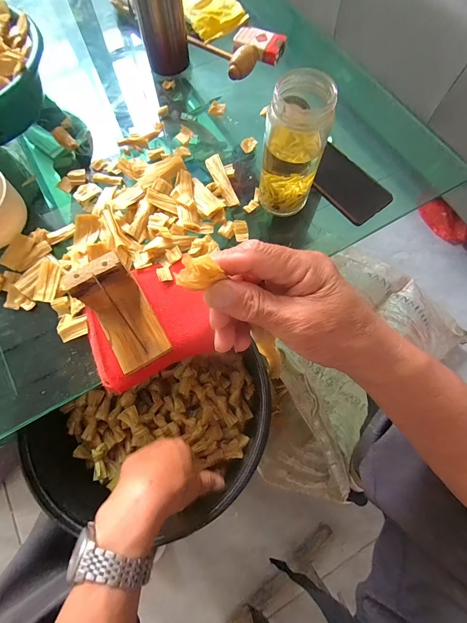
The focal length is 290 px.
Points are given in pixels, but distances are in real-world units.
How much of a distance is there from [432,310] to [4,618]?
0.932m

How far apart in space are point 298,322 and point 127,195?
347mm

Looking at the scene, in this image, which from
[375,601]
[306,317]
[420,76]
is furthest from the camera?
[420,76]

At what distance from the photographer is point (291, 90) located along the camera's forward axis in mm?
293

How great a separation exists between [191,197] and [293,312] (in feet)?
0.990

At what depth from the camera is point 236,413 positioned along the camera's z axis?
45.5 centimetres

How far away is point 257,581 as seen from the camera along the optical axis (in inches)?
24.17

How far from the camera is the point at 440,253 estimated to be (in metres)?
0.913

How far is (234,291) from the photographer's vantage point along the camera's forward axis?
0.172m

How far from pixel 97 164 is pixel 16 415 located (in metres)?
0.362

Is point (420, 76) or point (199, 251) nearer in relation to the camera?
point (199, 251)

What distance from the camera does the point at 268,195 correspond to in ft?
1.251

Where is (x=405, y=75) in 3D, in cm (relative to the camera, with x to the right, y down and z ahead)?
(43.8, -59.8, 72.5)

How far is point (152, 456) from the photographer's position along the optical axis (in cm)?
30.2

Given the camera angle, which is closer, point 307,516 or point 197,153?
point 307,516

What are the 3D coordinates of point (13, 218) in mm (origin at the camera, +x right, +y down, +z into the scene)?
(-299, -127, 388)

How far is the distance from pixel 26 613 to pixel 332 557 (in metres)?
0.604

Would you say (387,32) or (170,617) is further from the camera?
(387,32)

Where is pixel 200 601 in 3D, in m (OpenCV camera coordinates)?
(-0.069, 0.604, 0.595)

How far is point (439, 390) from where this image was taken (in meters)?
0.200

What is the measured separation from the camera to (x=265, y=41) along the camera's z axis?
49.9 centimetres

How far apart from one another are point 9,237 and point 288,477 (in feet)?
2.271

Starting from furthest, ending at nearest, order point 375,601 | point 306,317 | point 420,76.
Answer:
point 420,76, point 375,601, point 306,317
